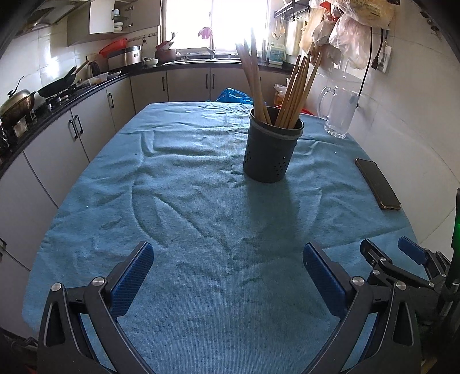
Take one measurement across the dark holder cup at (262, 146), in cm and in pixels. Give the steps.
Physical span: about 7.1 cm
Edges: (246, 143), (292, 153)
Span in pixels = sqrt((292 - 246)^2 + (153 - 143)^2) = 47 px
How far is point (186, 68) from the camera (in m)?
1.14
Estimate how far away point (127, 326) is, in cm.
12.0
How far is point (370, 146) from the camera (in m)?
0.51
